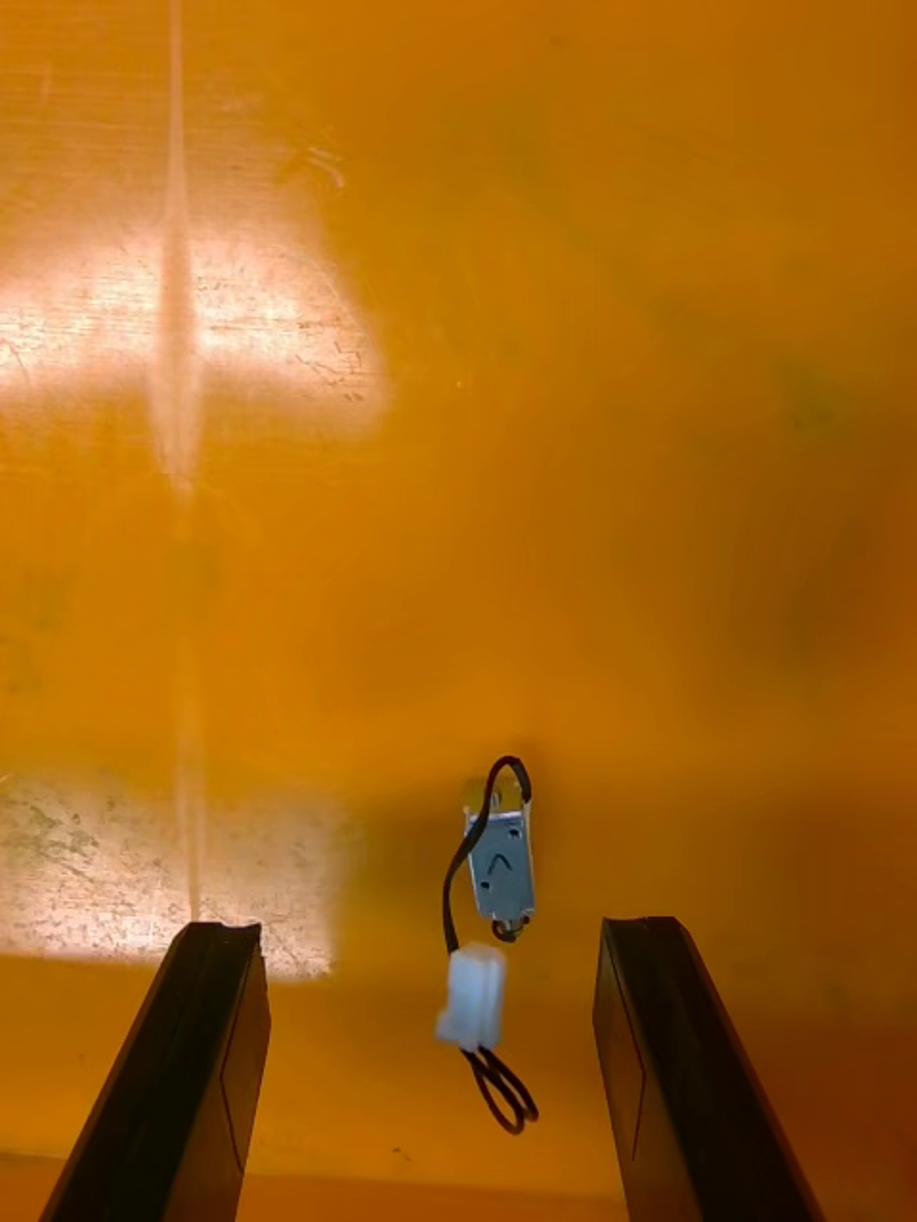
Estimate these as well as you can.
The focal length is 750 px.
A grasp on the white plug requires a jaw opening of about 10 mm.
Seen from the camera, the white plug lies at a depth of 147 mm.
